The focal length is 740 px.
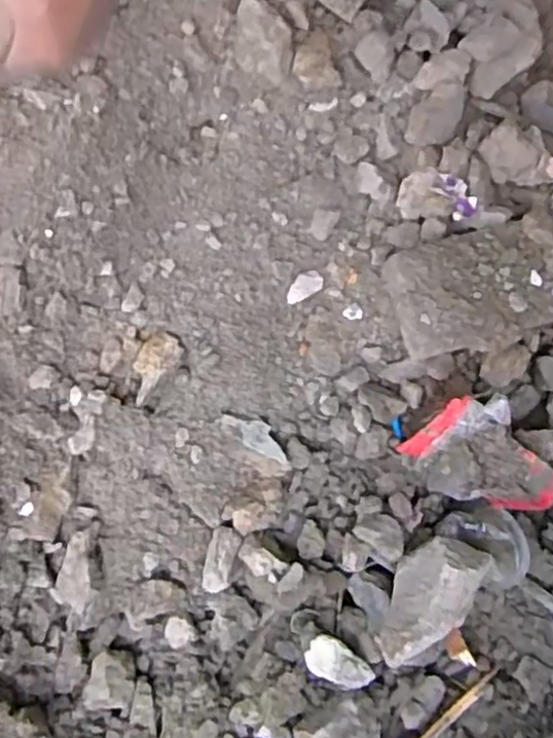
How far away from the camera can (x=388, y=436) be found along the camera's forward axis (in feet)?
2.296

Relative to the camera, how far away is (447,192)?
2.248 feet

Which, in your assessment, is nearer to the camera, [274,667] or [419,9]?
[274,667]

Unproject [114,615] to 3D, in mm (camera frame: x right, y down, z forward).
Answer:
(-148, 224, 689)

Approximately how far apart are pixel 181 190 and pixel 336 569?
386 millimetres

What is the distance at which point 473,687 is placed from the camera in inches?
25.70

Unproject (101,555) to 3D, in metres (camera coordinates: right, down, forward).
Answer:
(-0.159, 0.169, 0.682)

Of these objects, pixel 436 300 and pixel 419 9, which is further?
pixel 419 9

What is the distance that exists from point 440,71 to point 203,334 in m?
0.352

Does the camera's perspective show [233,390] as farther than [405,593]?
Yes

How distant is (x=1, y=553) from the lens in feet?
2.142

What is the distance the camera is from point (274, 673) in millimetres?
641

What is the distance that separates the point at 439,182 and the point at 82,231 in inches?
13.10

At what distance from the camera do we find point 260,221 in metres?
0.718

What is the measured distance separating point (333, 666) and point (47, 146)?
51.6 centimetres

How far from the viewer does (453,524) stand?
671 mm

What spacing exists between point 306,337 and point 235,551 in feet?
0.678

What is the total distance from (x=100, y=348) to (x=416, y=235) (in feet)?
1.028

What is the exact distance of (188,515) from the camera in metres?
0.684

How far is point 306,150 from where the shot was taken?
0.750 metres

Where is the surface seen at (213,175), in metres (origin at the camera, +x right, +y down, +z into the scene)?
(-0.063, -0.194, 0.734)
